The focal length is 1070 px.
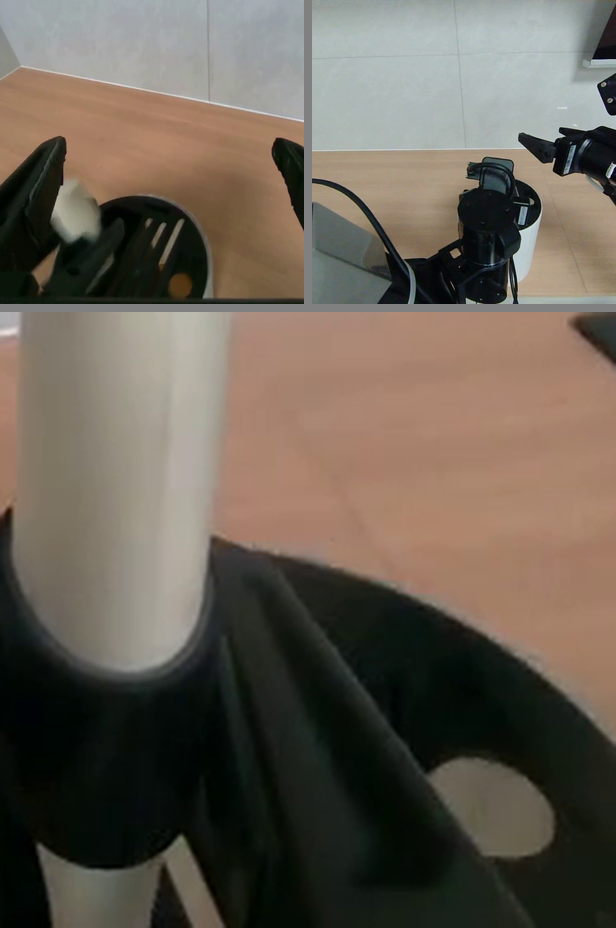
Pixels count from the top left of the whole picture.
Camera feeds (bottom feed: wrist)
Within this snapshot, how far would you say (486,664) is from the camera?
20.9 cm

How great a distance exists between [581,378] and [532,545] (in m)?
0.147

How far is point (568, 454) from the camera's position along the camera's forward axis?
525mm

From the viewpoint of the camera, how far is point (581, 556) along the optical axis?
18.34 inches

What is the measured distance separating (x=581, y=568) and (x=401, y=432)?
0.124 m

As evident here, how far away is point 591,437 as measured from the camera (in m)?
0.534

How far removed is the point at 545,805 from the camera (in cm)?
18.9

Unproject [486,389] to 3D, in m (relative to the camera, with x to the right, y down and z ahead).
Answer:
(0.086, -0.117, 0.573)

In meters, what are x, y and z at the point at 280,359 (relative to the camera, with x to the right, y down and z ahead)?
(-0.016, -0.140, 0.584)

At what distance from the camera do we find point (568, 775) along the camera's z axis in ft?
0.623

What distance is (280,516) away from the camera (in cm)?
48.5

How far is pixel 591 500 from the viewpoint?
49.6 cm

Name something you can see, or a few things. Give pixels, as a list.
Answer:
- utensil (132, 313)
